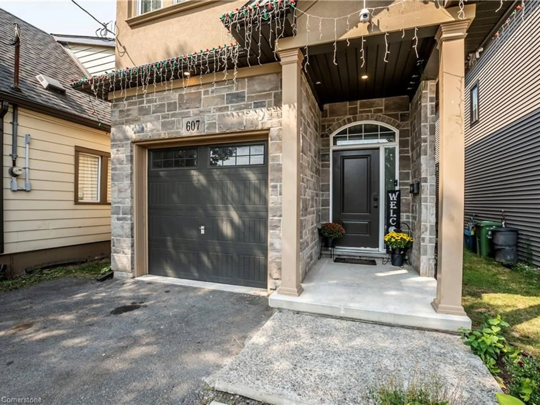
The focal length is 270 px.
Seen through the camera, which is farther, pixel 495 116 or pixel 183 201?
pixel 495 116

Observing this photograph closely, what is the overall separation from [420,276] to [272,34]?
3882 millimetres

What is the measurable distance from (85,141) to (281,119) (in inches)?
189

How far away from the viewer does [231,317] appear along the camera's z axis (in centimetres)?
306

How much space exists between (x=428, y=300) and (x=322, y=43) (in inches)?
124

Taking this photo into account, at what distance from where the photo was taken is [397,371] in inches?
80.8

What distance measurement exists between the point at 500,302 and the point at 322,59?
3.86 m

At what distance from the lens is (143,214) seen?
15.4 ft

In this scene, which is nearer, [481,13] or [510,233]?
[481,13]

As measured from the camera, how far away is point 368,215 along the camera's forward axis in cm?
524

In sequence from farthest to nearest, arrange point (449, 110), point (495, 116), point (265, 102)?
point (495, 116)
point (265, 102)
point (449, 110)

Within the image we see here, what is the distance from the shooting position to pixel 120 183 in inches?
181

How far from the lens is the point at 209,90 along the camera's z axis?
4.07 m

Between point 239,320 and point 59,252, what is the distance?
4.60 metres

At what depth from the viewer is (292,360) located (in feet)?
7.16

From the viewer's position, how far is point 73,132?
556 centimetres

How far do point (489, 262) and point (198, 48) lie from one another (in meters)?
6.98

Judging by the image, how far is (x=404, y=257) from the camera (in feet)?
15.4

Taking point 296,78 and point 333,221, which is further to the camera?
point 333,221

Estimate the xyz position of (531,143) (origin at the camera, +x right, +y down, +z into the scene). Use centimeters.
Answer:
(515, -117, 541)

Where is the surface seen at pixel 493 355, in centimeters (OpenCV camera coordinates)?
(182, 125, 223)

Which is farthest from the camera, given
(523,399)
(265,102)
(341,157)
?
(341,157)

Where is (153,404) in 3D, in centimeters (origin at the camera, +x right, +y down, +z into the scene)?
(-80, 137, 179)
